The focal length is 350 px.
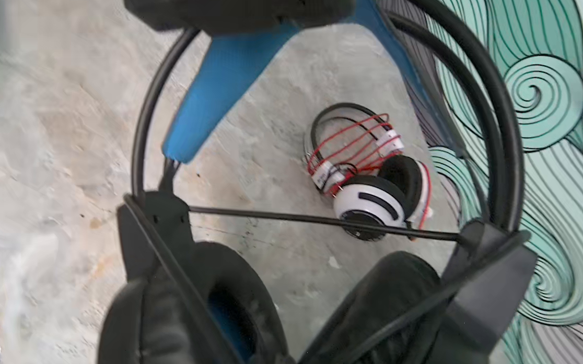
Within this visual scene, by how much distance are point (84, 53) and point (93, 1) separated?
79mm

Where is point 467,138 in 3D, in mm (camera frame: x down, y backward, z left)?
(-78, -692, -330)

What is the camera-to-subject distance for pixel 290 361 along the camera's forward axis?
8.9 centimetres

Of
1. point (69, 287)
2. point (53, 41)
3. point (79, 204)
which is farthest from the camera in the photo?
point (53, 41)

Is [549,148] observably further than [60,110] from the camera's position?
Yes

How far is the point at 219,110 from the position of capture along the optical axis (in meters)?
0.189

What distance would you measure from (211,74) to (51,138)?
303mm

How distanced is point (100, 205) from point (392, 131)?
44.5cm

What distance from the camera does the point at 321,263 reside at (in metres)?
0.520

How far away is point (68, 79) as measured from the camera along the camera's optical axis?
0.404m

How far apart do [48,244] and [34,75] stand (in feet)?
0.610

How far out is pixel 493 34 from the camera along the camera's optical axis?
0.631 metres

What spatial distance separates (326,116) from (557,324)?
49.9cm

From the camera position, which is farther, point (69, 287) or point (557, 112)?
point (557, 112)

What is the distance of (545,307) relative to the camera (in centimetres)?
62.8

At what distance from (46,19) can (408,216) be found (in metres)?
0.540

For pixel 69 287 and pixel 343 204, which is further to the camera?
pixel 343 204

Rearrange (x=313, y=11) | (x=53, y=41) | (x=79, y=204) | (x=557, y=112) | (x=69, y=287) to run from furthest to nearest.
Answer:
(x=557, y=112) → (x=53, y=41) → (x=79, y=204) → (x=69, y=287) → (x=313, y=11)

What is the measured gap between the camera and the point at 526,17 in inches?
23.23

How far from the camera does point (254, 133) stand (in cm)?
52.4

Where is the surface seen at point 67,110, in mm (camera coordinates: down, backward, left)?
(-79, -395, 263)

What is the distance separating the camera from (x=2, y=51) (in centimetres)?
37.5

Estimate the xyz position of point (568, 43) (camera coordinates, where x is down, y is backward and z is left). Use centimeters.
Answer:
(-19.7, -55.5, -41.3)
